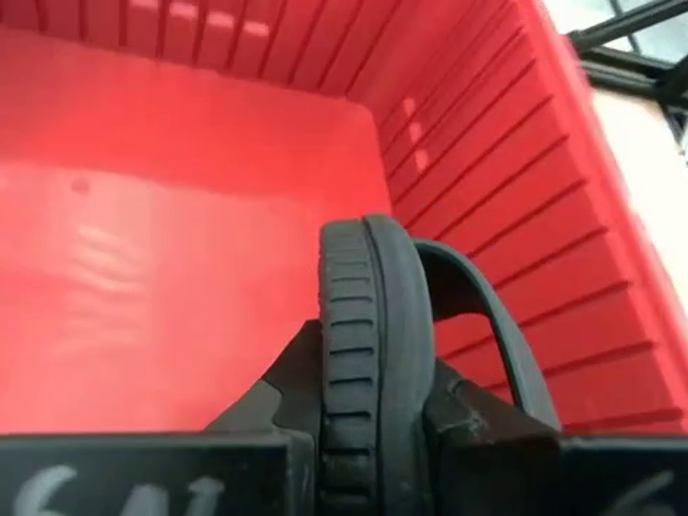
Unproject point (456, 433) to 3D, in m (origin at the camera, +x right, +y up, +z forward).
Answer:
(0.014, -0.022, 0.060)

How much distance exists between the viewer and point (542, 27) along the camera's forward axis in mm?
327

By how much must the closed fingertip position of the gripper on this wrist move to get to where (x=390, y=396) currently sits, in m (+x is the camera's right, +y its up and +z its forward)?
(0.005, -0.002, -0.036)

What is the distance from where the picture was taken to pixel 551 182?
30.0 centimetres

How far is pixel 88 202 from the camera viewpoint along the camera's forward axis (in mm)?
341

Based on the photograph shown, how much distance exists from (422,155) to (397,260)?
356 mm

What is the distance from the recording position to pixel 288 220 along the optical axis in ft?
1.352

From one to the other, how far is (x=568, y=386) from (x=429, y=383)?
23.5 cm

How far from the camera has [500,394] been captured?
0.322 metres

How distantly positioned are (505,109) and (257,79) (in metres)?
0.247

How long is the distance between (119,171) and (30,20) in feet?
0.516

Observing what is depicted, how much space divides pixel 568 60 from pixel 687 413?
22.2 cm

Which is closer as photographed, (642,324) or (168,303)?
(642,324)

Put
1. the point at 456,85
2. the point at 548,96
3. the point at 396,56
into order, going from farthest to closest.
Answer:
the point at 396,56, the point at 456,85, the point at 548,96

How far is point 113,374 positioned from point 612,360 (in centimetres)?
30.0

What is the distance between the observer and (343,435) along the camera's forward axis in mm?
70

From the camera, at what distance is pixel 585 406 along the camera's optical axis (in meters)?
0.262

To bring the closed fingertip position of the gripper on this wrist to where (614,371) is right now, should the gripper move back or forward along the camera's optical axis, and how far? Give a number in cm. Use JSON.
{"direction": "forward", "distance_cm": 14.2}

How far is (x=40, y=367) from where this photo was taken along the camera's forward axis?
28.1cm

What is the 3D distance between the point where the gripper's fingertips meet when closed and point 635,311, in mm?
200

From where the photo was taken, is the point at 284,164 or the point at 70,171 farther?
the point at 284,164

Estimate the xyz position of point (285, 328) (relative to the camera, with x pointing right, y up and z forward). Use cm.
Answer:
(-4.7, -5.6, 36.6)

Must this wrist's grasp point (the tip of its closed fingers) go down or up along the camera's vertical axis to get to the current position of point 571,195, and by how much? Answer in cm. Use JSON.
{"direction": "up", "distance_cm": 5.7}

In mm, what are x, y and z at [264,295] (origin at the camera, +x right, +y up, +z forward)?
(-65, -31, 370)

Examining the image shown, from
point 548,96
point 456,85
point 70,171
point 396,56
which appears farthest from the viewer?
point 396,56

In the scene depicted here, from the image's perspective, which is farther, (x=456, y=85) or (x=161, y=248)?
(x=456, y=85)

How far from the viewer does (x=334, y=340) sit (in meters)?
0.079
